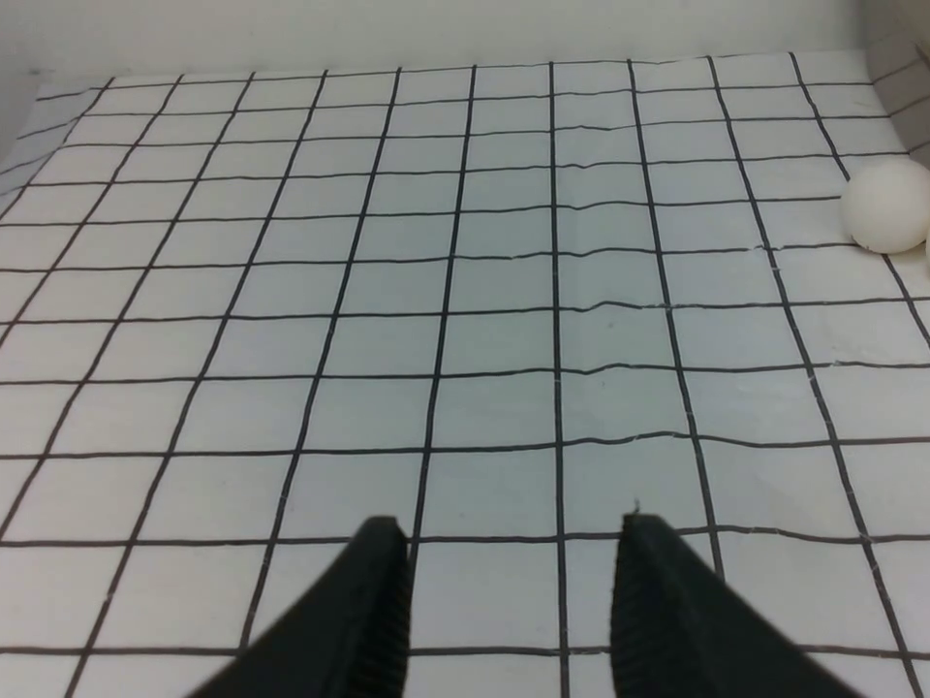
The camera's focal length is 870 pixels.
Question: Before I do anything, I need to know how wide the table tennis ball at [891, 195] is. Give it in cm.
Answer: Approx. 3.9 centimeters.

